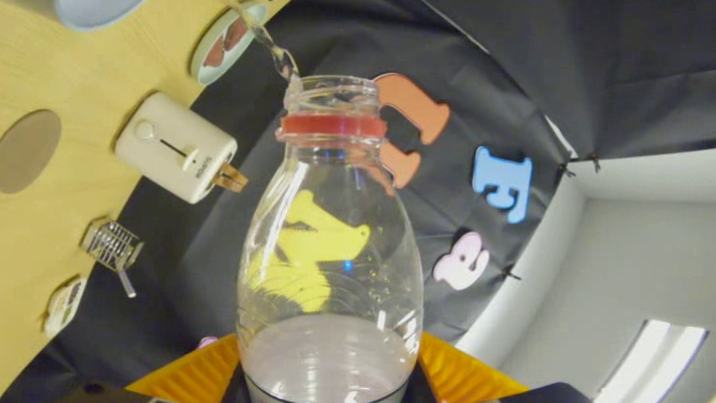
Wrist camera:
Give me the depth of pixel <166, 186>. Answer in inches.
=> 15.7 inches
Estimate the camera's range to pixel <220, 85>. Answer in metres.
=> 0.695 metres
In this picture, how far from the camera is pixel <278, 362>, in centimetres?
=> 8.0 centimetres
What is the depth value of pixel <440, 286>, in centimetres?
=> 118.4 centimetres
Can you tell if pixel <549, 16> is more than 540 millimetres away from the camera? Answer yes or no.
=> yes
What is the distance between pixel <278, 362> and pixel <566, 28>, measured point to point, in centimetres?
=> 110.7 centimetres
